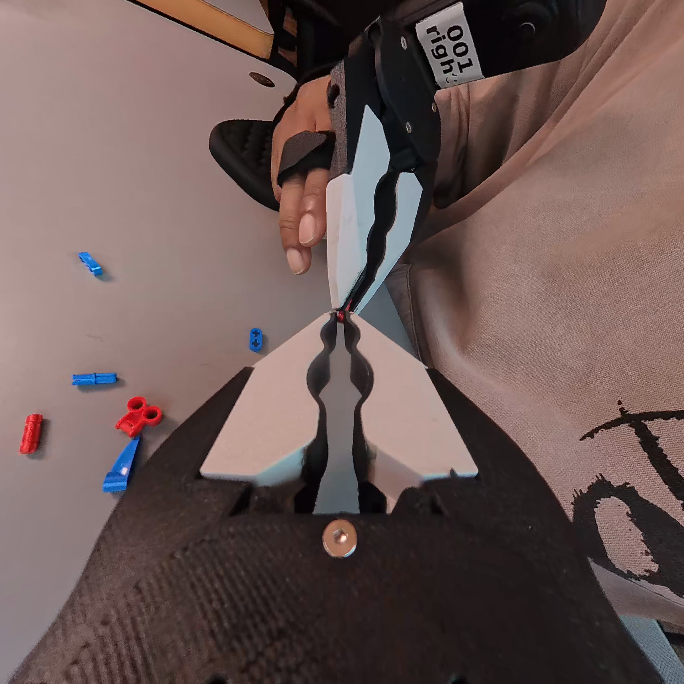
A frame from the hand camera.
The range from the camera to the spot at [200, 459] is 2.6 in.
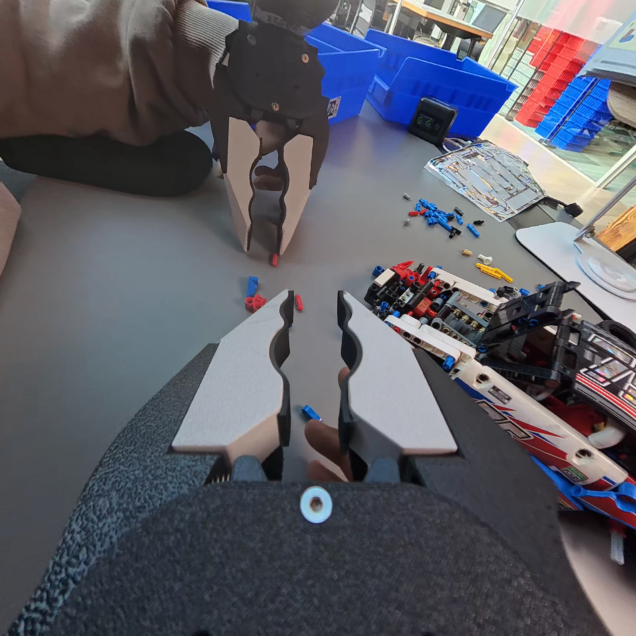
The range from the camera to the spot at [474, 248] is 13.5 in.
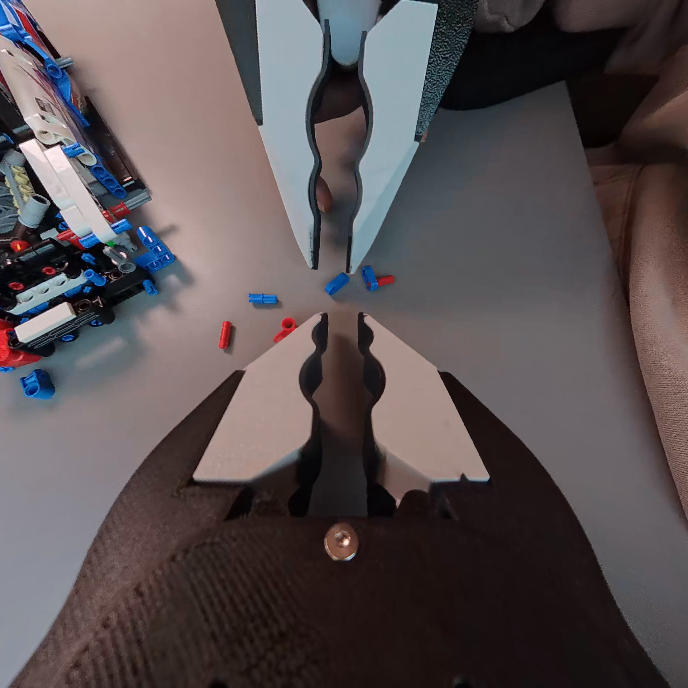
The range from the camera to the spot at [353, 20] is 4.8 in.
